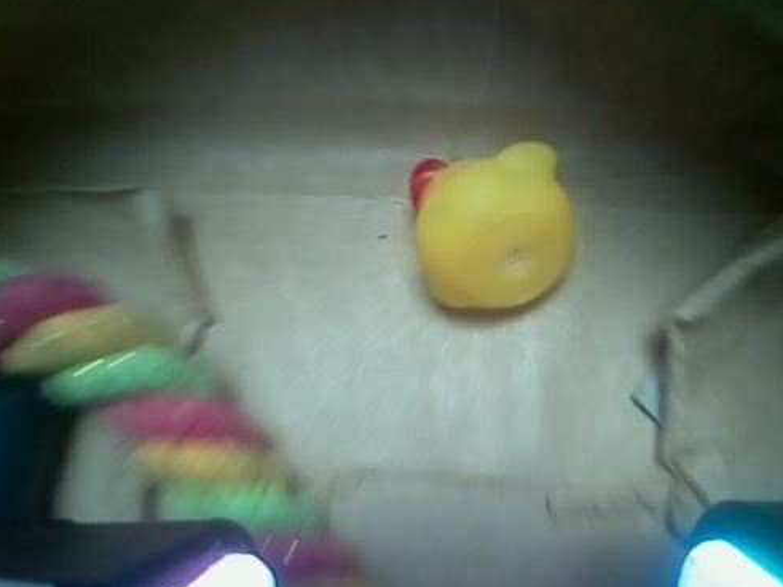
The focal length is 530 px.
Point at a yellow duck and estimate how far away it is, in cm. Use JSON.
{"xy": [496, 219], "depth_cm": 9.4}
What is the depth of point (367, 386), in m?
0.110
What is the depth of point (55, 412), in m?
0.092
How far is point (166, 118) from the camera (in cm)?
11.3
